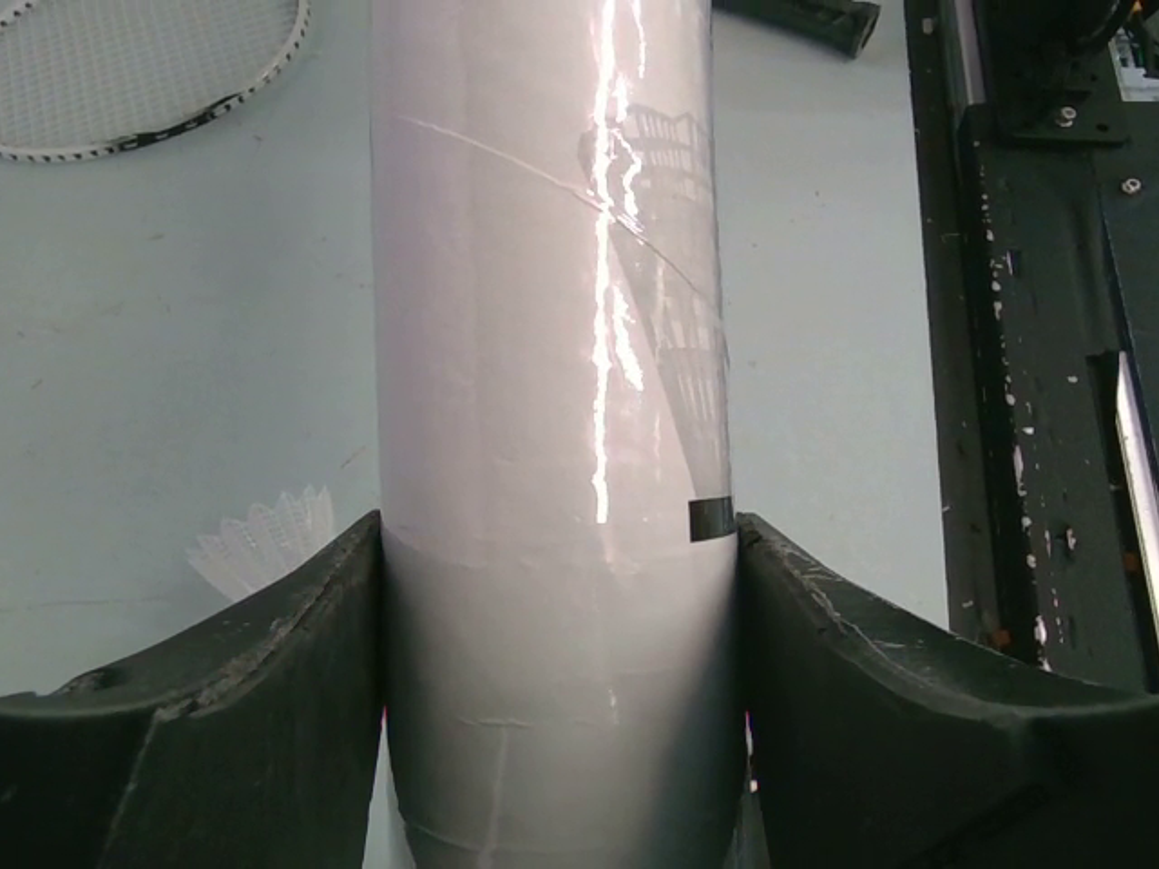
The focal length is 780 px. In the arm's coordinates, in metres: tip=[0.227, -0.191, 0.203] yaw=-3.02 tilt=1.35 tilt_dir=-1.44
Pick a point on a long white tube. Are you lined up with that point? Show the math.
Long white tube: at (547, 297)
Where the gripper would land if it went straight down: (567, 529)
Gap right in the picture ≈ 0.002 m
Gap up in the picture ≈ 0.014 m
Picture right, in the arm's axes = (cos(yaw), sin(yaw)) = (cos(-3.02), sin(-3.02)) = (-0.993, -0.121)
Picture up, in the arm's axes = (-sin(yaw), cos(yaw)) = (0.121, -0.993)
Move = gap right · picture right + gap up · picture up = 0.002 · (-0.993, -0.121) + 0.014 · (0.121, -0.993) = (0.000, -0.014) m
Goal = tip + move = (0.227, -0.191) + (0.000, -0.014) = (0.227, -0.205) m
Length of the move = √(0.000² + (-0.014)²) = 0.014 m
Lined up (within 0.02 m)? 0.014 < 0.02, so yes
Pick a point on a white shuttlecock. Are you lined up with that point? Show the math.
White shuttlecock: at (259, 547)
Where the gripper would land if it went straight down: (567, 529)
Gap right in the picture ≈ -0.160 m
Gap up in the picture ≈ 0.066 m (measured parallel to the ground, though from here the point appears below the landing spot)
Picture right, in the arm's axes = (cos(yaw), sin(yaw)) = (cos(-3.02), sin(-3.02)) = (-0.993, -0.121)
Picture up, in the arm's axes = (-sin(yaw), cos(yaw)) = (0.121, -0.993)
Move = gap right · picture right + gap up · picture up = -0.160 · (-0.993, -0.121) + 0.066 · (0.121, -0.993) = (0.167, -0.046) m
Goal = tip + move = (0.227, -0.191) + (0.167, -0.046) = (0.394, -0.237) m
Length of the move = √(0.167² + (-0.046)²) = 0.173 m
Lined up (within 0.02 m)? 0.173 ≥ 0.02, so no
